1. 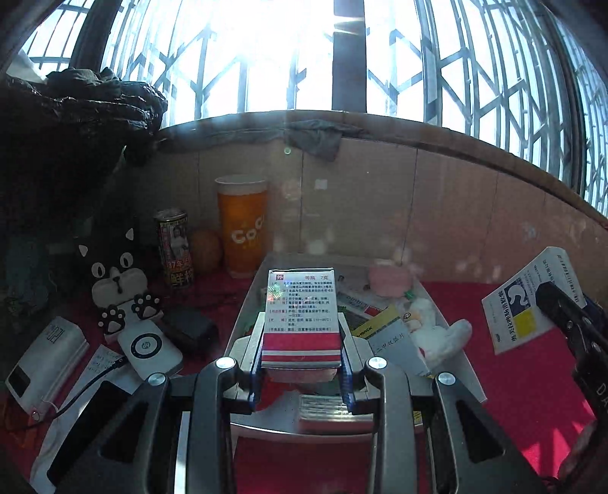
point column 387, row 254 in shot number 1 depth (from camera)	415 mm
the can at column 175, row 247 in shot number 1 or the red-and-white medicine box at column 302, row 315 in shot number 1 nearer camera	The red-and-white medicine box
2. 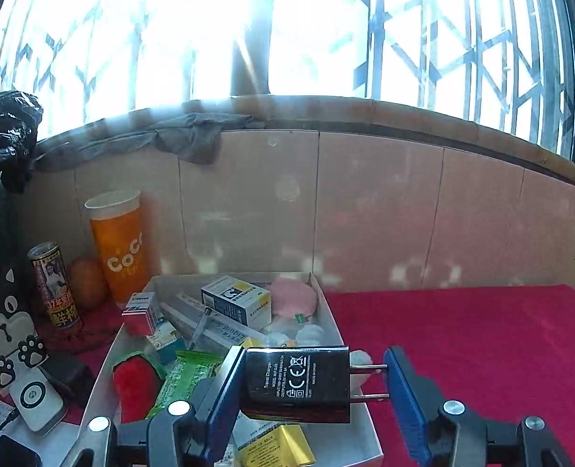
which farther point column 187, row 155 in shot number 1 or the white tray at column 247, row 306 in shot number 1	Point column 187, row 155 in shot number 1
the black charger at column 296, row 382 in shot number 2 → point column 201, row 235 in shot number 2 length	356 mm
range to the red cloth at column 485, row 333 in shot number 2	336 mm
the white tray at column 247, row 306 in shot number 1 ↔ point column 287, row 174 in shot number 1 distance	228 mm
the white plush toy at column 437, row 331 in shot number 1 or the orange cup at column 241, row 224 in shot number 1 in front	The white plush toy
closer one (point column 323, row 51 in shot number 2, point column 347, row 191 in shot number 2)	Point column 347, row 191 in shot number 2
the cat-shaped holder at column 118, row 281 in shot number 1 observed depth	270 mm
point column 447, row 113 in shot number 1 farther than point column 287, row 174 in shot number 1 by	90 mm
